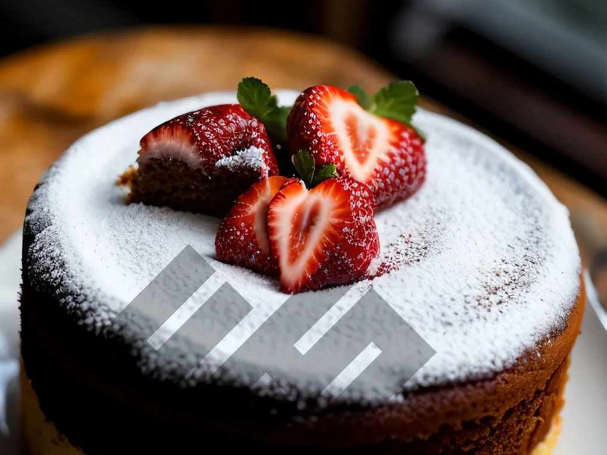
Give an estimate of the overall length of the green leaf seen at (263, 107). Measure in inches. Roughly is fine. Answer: 1 in
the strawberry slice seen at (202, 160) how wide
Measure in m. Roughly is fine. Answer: 0.03 m
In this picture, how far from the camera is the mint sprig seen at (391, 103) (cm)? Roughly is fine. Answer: 55 cm
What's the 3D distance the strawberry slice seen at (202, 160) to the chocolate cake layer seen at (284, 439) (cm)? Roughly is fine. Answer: 11 cm
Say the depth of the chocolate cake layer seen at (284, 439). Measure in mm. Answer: 466 mm
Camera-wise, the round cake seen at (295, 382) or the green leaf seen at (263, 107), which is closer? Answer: The round cake
